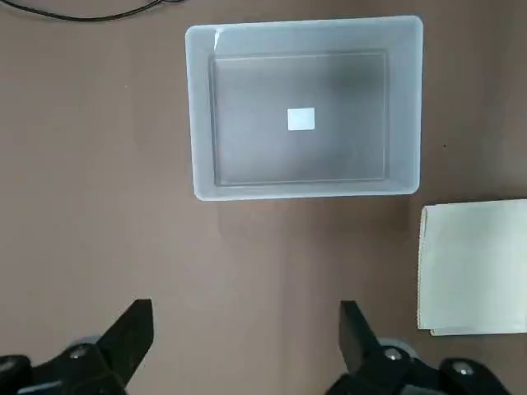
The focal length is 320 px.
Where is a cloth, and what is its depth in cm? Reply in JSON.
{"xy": [473, 267], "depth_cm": 56.2}
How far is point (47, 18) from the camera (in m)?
0.538
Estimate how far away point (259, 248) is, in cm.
57.7
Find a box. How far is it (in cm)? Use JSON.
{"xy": [305, 108], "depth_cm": 54.5}
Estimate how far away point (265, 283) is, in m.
0.584
